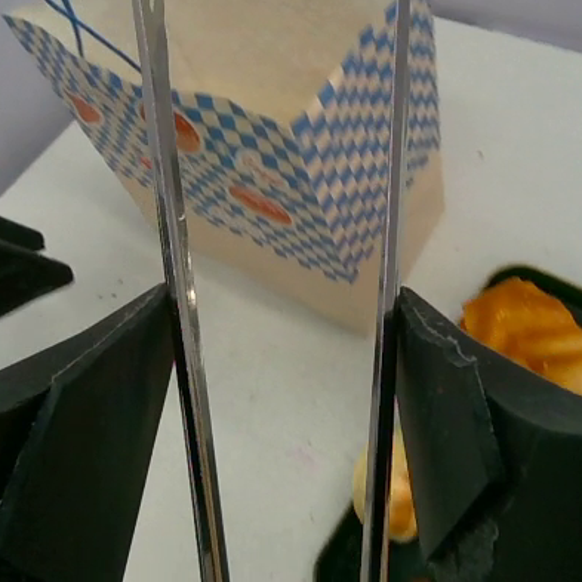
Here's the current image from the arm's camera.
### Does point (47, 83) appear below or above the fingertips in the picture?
In the picture, point (47, 83) is above the fingertips.

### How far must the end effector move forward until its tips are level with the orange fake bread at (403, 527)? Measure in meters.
Close to 0.010 m.

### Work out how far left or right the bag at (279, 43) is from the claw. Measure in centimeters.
I'd say 1.5 cm left.

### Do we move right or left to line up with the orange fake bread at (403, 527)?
Easy: right.

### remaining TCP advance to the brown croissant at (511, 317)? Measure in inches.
It's 5.6 in.

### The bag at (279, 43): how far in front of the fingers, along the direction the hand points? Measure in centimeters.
About 28.0 cm.

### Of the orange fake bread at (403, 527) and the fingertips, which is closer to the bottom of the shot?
The orange fake bread at (403, 527) is nearer the bottom of the shot than the fingertips.

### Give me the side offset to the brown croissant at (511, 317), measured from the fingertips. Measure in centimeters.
Estimate: 15.5 cm right.

